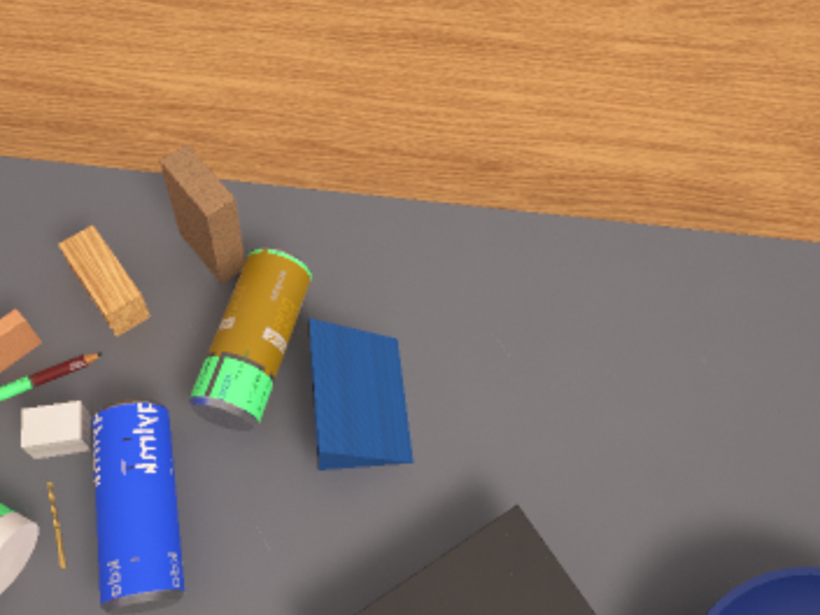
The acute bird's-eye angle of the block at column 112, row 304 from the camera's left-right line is 51 deg.
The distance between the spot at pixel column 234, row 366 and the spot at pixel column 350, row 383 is 0.09 meters.
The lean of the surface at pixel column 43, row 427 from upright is 90 deg.
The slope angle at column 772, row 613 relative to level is 42 deg.
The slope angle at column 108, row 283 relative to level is 0 deg.
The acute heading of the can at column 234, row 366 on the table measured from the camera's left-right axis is 75 deg.
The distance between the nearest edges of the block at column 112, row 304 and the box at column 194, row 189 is 0.06 meters.
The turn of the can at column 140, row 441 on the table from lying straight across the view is 77 deg.
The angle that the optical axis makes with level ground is 63 deg.
